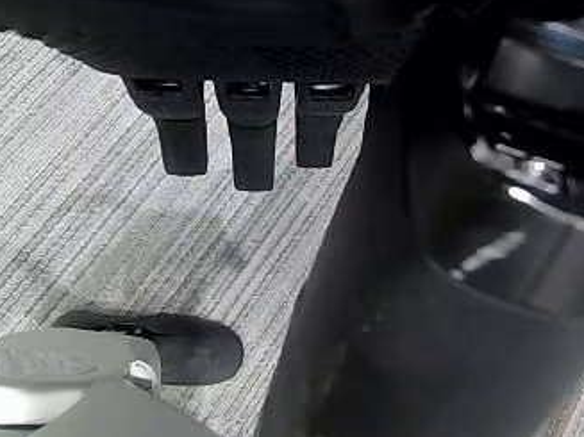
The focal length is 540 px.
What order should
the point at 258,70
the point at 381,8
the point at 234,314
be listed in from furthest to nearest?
the point at 234,314
the point at 258,70
the point at 381,8

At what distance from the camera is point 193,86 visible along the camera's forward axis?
0.121 meters

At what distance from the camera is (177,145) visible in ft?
0.552

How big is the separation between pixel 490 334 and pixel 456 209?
0.63 inches

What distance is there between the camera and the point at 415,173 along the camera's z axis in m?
0.065

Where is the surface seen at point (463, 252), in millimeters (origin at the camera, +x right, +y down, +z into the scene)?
(19, 4, 62)

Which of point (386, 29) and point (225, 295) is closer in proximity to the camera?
point (386, 29)

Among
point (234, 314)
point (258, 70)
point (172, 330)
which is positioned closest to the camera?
point (258, 70)

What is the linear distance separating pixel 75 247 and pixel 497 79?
0.556m

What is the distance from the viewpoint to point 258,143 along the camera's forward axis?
7.42 inches

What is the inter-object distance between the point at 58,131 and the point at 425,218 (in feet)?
1.851

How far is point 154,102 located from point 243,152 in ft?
0.227

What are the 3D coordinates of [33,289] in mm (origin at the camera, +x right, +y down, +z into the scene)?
(-256, 70, 550)

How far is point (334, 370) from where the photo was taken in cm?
8.0

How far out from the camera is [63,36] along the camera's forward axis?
0.069 m

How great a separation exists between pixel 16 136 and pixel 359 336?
562 mm

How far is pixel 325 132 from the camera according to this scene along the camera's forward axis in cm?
18.3

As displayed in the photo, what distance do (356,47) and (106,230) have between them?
53.6cm

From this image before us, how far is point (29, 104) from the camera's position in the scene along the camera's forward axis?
553 mm

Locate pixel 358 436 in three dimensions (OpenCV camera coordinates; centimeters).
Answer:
(1.0, 3.2, 8.3)

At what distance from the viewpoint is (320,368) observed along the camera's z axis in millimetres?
83

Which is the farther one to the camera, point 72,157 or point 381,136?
point 72,157
